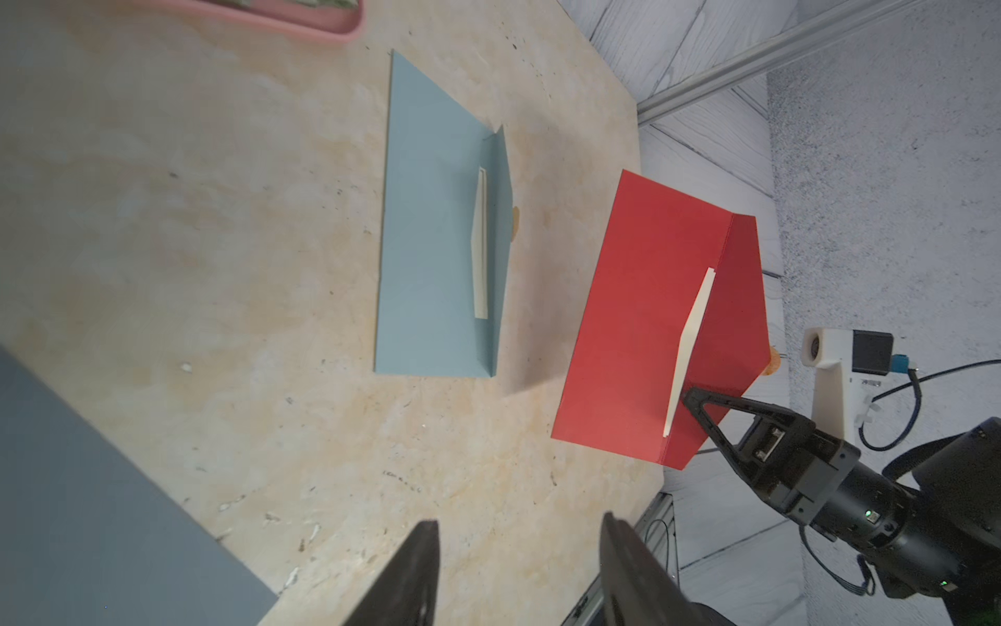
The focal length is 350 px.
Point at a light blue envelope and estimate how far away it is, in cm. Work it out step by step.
Location: (434, 244)
Edge pixels: (438, 376), (455, 101)
Span in the image = √((455 − 438)² + (376 − 101)²) = 276 px
Real span ≈ 21.9 cm
Depth = focal length × real span ÷ span in the image = 350 × 21.9 ÷ 276 = 27.8 cm
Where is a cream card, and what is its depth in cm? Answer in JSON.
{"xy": [688, 346], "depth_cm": 29.1}
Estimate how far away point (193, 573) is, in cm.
15.7
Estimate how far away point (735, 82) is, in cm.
60.2
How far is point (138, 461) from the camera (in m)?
0.146
